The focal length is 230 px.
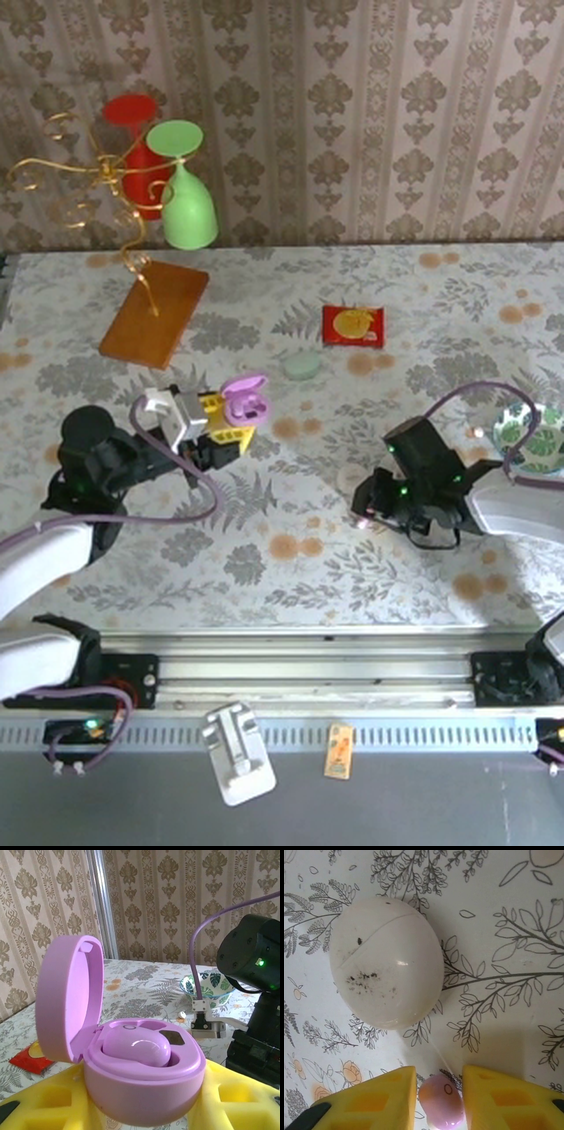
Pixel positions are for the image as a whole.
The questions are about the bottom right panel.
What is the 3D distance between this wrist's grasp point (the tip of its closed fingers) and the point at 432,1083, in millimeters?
5

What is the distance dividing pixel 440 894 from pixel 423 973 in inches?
1.17

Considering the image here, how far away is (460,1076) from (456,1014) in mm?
27

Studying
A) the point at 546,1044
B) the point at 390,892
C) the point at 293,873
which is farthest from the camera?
the point at 293,873

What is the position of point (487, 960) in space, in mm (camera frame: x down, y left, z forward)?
(-10, -21, 75)

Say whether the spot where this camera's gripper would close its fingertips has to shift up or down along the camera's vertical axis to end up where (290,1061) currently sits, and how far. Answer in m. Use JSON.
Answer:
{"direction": "down", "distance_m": 0.024}

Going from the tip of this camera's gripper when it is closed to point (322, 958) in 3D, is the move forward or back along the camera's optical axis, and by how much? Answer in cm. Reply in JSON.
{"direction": "forward", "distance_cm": 3.7}

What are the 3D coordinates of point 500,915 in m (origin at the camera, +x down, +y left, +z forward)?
(-0.023, -0.024, 0.069)

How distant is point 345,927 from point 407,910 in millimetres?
24

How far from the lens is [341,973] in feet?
0.288

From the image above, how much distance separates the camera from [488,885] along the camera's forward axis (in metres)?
0.069

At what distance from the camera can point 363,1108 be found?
72 millimetres

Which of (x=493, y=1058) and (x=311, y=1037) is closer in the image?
(x=493, y=1058)

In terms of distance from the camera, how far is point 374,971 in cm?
7.7

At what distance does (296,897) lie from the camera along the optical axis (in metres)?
0.130

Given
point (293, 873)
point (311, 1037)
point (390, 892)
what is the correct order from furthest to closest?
1. point (311, 1037)
2. point (293, 873)
3. point (390, 892)

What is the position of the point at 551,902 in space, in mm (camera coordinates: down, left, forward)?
(-24, -35, 60)

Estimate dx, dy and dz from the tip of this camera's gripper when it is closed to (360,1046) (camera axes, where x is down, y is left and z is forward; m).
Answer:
(-0.004, 0.042, 0.037)

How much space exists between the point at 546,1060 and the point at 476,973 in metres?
0.037

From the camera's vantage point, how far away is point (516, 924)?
6.7cm

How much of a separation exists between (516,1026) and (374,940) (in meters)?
0.054

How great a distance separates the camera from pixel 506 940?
69mm

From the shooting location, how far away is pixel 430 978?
0.241ft

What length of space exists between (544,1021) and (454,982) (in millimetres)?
33

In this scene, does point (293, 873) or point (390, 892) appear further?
point (293, 873)

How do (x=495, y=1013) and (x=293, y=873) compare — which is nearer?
(x=495, y=1013)

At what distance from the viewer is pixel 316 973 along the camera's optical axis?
0.452 ft
